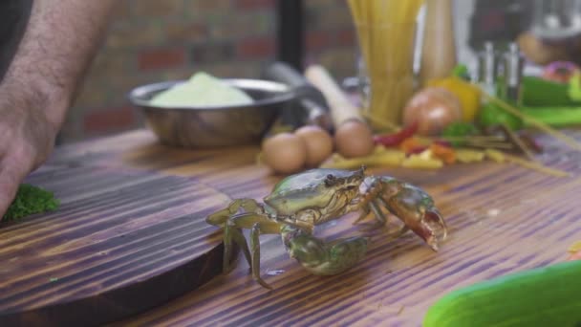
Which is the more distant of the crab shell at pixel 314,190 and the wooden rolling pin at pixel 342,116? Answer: the wooden rolling pin
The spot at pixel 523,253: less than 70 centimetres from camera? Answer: no
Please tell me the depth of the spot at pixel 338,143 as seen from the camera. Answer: 134.8 centimetres
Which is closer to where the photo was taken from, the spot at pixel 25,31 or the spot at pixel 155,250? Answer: the spot at pixel 155,250
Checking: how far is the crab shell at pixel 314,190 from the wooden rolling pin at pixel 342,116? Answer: 40.1 centimetres
